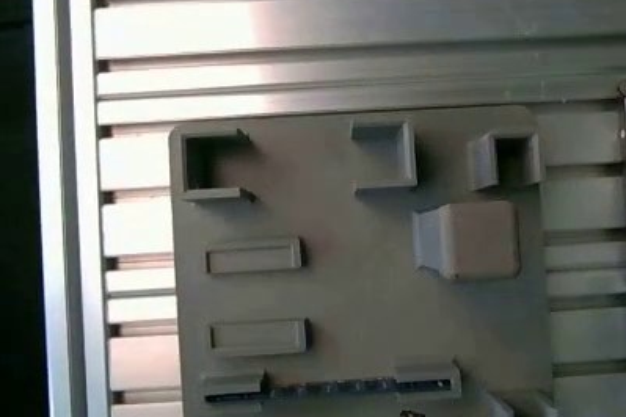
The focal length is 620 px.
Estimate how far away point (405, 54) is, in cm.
37.8
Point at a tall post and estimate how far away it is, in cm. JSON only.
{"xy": [468, 237], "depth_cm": 22.9}
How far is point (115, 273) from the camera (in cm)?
37.2
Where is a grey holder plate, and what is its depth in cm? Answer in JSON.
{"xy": [336, 297], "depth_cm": 36.6}
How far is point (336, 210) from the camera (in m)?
0.368
